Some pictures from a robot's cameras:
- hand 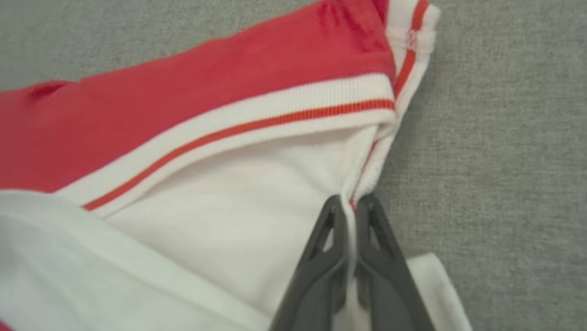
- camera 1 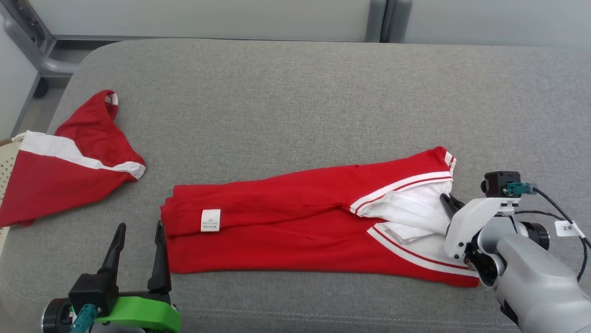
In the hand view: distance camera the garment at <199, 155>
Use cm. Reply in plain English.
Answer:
The garment at <199, 155> sits about 12.4 cm away.
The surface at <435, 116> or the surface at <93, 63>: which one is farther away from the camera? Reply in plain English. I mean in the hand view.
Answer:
That would be the surface at <93, 63>.
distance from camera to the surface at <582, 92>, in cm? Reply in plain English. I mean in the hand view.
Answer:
Roughly 10.0 cm.
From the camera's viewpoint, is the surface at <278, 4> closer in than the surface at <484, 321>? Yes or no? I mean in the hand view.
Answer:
No.
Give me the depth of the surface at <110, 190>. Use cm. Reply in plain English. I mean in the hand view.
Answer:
Approximately 13.8 cm.
